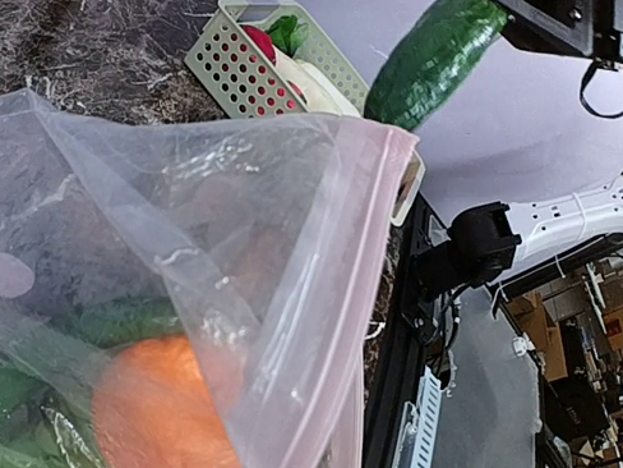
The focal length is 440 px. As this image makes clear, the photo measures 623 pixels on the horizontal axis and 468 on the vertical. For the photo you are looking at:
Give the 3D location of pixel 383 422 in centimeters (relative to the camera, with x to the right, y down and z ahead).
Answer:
(7.6, 18.9, 41.3)

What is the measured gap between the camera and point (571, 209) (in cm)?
48.6

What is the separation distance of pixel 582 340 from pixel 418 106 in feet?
12.728

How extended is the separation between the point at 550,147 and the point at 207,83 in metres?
0.553

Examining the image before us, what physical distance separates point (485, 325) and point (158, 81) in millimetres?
655

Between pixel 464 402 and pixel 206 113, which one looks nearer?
pixel 206 113

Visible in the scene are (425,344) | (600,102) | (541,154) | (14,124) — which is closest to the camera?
(14,124)

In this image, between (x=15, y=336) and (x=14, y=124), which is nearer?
(x=15, y=336)

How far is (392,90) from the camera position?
224mm

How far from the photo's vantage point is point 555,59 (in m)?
0.571

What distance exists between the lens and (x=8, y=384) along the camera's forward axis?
7.29 inches

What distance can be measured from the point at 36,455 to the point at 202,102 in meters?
0.362

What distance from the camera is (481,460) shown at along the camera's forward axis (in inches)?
21.05

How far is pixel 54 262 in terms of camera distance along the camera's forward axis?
0.782ft

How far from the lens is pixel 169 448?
0.469ft

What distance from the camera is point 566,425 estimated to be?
10.662 ft

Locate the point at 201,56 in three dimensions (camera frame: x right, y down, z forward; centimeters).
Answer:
(-11.4, -19.0, 43.2)

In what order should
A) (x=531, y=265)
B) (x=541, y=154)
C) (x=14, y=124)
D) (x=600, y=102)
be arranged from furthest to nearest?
1. (x=531, y=265)
2. (x=541, y=154)
3. (x=600, y=102)
4. (x=14, y=124)

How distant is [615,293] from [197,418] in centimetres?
463.5

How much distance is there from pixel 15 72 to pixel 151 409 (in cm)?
29.3

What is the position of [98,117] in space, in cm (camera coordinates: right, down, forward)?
(-17.3, -9.8, 32.2)

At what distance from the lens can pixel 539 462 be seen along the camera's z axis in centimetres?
70.5

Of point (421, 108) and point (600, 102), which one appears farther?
point (600, 102)
